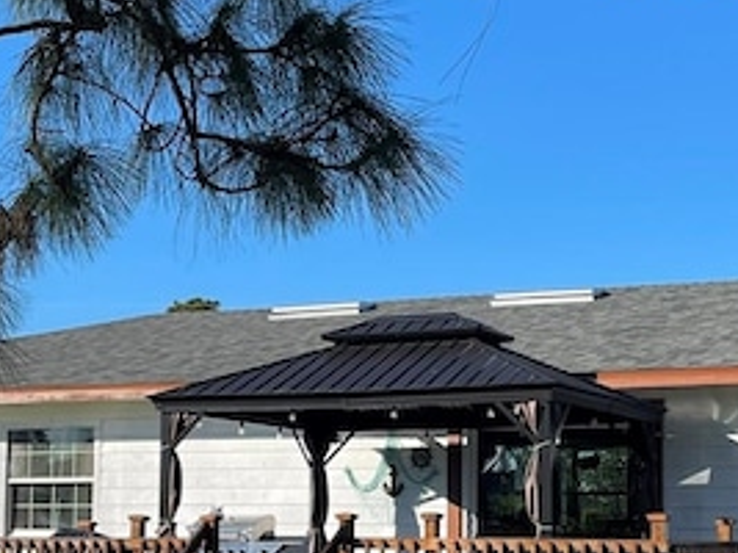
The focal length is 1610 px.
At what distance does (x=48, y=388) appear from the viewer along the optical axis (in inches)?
588

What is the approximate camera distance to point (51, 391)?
1490 cm

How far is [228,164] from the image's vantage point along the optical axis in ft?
19.5

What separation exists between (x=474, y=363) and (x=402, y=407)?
598 mm

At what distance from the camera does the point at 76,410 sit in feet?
50.4

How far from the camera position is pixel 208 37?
582cm

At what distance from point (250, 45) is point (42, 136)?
0.87 meters

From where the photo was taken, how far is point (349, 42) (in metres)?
5.82

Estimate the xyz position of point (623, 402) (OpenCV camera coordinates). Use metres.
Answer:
(1.87, 0.92, 11.74)

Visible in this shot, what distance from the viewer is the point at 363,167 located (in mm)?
5791

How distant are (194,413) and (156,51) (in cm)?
601

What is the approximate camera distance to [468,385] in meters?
10.4

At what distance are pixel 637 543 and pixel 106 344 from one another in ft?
29.1

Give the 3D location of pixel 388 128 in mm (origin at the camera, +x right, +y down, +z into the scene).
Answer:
(70, -525, 5781)

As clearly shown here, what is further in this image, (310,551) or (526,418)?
(310,551)

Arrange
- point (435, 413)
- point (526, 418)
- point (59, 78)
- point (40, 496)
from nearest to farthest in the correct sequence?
1. point (59, 78)
2. point (526, 418)
3. point (435, 413)
4. point (40, 496)

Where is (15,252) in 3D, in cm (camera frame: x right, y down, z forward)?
(-134, -9, 615)

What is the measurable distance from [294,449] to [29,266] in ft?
27.6

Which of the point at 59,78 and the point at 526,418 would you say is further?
the point at 526,418

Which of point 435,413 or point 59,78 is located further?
point 435,413

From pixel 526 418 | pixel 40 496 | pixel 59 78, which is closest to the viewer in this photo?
pixel 59 78

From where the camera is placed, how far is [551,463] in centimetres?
1016

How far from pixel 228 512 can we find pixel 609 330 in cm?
384
